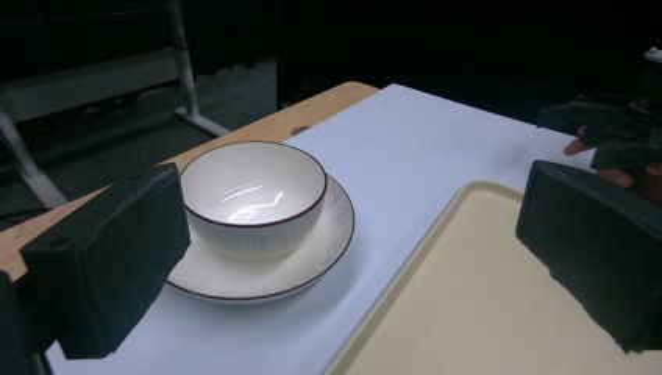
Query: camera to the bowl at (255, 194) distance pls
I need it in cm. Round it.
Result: 33
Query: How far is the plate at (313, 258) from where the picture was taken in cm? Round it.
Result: 28
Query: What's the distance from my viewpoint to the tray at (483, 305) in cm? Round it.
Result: 27
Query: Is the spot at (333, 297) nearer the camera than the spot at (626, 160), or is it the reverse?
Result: spot at (333, 297)
